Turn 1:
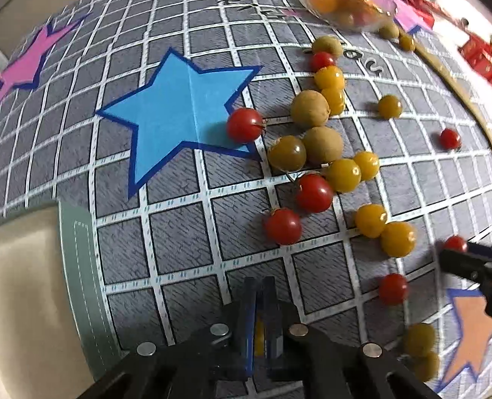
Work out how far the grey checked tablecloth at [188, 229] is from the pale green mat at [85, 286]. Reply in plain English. Somewhere around 7.0 cm.
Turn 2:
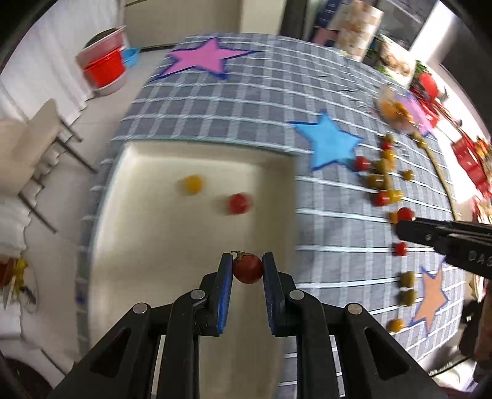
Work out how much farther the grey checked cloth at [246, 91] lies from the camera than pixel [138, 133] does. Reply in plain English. Roughly 3.9 cm farther from the camera.
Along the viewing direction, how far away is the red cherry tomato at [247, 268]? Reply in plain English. Around 11.1 cm.
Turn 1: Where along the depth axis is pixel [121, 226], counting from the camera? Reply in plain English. 12.9 cm from the camera.
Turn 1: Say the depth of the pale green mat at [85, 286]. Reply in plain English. About 10.1 cm from the camera.
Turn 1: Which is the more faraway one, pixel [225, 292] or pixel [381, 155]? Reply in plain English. Farther: pixel [381, 155]
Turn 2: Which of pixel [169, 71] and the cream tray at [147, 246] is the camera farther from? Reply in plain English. Looks like pixel [169, 71].
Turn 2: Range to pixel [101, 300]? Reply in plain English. The camera is 15.1 cm from pixel [101, 300].
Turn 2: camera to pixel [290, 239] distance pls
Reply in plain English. 17.8 cm from the camera.
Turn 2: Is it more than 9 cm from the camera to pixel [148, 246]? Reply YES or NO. YES
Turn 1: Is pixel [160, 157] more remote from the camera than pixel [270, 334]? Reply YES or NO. YES
